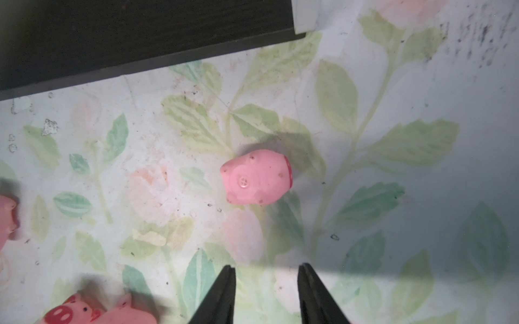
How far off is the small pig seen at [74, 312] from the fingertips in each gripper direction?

That's 0.138 meters to the left, 0.060 meters down and 0.011 meters forward.

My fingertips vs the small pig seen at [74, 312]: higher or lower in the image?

In the image, the fingertips appear higher than the small pig seen at [74, 312].

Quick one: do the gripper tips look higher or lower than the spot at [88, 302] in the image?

In the image, the gripper tips appear higher than the spot at [88, 302].

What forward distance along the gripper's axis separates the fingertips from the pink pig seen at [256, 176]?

About 0.028 meters along the axis.

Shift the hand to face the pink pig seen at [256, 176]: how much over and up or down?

Move 0.003 meters to the left and 0.038 meters up.

